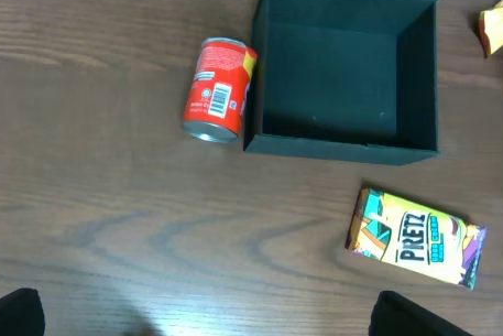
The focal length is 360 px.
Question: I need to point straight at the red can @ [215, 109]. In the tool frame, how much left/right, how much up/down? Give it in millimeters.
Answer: 11 mm to the right / 27 mm down

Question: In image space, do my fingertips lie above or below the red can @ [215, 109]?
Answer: below

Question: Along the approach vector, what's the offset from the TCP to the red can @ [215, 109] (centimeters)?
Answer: 30.8 cm

